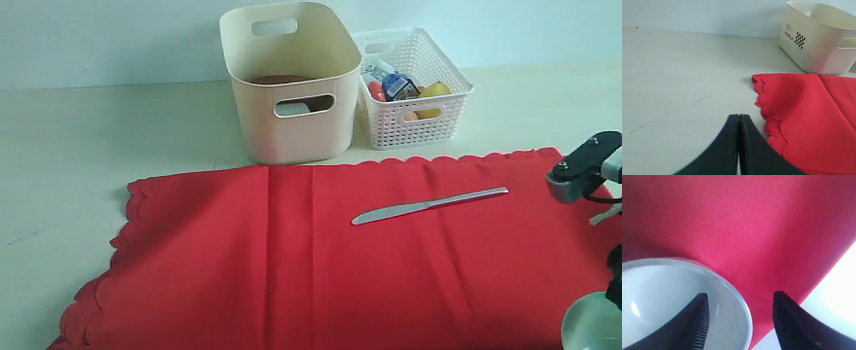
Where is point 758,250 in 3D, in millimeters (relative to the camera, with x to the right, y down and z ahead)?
(19, -5, 172)

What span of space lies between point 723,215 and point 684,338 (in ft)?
0.352

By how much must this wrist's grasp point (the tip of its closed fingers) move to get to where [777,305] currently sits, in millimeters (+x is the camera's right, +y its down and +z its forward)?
(22, -4, -14)

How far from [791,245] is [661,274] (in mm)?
124

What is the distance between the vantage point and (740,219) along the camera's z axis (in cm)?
15.9

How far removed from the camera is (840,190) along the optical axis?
158 mm

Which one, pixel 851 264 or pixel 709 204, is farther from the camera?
pixel 851 264

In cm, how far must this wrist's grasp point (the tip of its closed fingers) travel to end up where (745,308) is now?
2.0

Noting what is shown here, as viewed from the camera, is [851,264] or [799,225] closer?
[799,225]

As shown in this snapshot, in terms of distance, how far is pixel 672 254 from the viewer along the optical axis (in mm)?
163

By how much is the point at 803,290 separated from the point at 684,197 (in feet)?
0.496

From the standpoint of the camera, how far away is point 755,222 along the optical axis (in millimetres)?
161

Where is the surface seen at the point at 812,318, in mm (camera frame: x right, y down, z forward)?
(34, 29, 83)

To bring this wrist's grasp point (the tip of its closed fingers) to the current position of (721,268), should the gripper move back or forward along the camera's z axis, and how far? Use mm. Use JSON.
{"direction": "forward", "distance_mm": 54}

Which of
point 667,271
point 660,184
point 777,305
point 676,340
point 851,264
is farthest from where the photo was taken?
point 851,264

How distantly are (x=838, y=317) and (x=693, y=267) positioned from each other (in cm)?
18.9

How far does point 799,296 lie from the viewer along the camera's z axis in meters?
0.199

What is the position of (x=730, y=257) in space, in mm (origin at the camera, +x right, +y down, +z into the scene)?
(-7, 2, 171)

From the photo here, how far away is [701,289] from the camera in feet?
0.571

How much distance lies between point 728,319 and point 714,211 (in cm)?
10.1

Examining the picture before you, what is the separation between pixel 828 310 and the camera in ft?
0.705

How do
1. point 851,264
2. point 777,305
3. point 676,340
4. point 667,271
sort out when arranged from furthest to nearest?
point 851,264
point 667,271
point 777,305
point 676,340

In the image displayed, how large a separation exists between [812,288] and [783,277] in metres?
0.037

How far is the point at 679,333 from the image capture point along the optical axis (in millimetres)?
72

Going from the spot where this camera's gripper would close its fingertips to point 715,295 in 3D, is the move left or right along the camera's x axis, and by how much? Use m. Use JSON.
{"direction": "left", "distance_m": 0.024}

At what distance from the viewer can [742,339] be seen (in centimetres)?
15.9

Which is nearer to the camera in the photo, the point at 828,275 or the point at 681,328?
the point at 681,328
